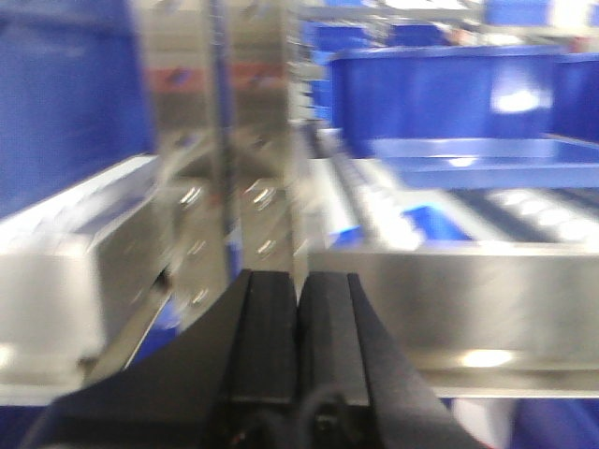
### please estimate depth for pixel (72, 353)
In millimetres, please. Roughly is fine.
279

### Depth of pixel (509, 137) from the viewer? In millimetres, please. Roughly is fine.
738

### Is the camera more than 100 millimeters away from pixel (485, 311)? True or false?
true

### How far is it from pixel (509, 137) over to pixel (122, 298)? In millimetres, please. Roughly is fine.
646

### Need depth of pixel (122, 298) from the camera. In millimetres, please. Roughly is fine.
317

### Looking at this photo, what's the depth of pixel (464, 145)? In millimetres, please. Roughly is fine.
676

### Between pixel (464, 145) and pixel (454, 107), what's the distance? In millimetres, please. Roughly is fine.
108

